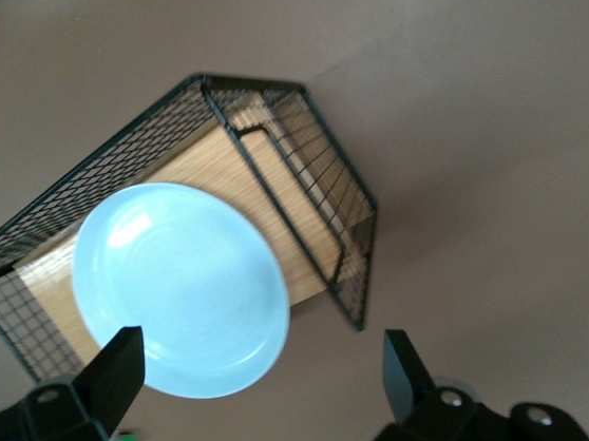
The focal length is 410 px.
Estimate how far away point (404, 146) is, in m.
0.43
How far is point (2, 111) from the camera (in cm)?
53.5
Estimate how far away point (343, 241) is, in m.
0.27
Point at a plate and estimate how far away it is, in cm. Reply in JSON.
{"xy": [171, 263], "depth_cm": 31.4}
